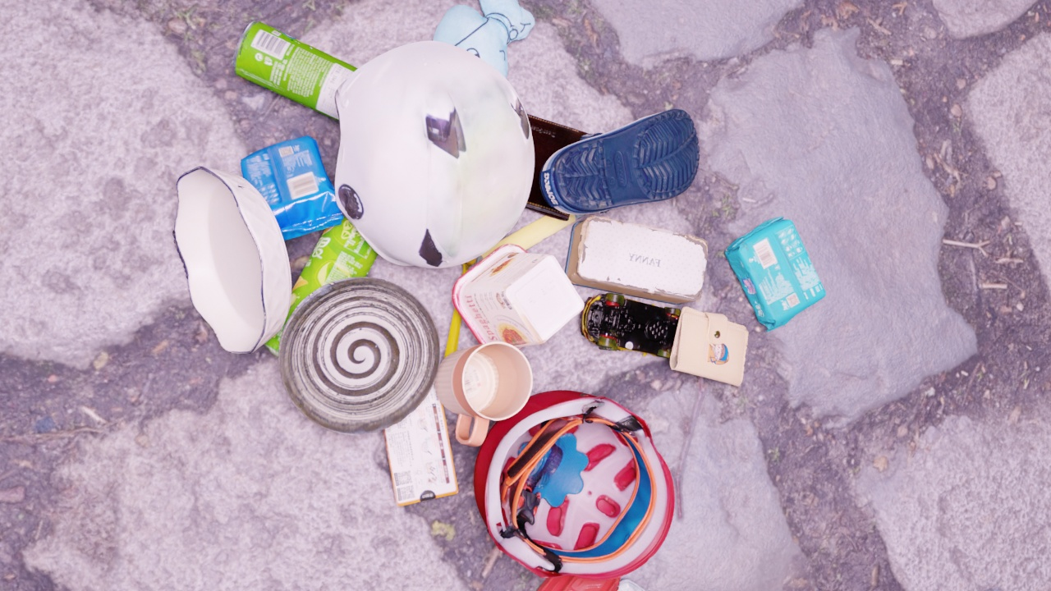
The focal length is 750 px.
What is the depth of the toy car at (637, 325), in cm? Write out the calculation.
Opposite edges: (580, 315), (675, 336)
Physical size ≈ 12.3 cm
Size in the image = √((675 − 580)² + (336 − 315)²) = 97 px
Distance = focal length × physical size ÷ size in the image = 750 × 12.3 ÷ 97 = 95.1 cm
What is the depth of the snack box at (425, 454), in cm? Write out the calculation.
Opposite edges: (433, 388), (451, 495)
Physical size ≈ 13.0 cm
Size in the image = √((451 − 433)² + (495 − 388)²) = 109 px
Distance = focal length × physical size ÷ size in the image = 750 × 13.0 ÷ 109 = 89.4 cm
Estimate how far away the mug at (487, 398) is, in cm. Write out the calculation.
Opposite edges: (444, 407), (531, 369)
Physical size ≈ 10.7 cm
Size in the image = √((531 − 444)² + (407 − 369)²) = 95 px
Distance = focal length × physical size ÷ size in the image = 750 × 10.7 ÷ 95 = 84.5 cm
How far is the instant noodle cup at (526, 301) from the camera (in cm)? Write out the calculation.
Opposite edges: (471, 331), (562, 266)
Physical size ≈ 12.9 cm
Size in the image = √((562 − 471)² + (331 − 266)²) = 112 px
Distance = focal length × physical size ÷ size in the image = 750 × 12.9 ÷ 112 = 86.4 cm
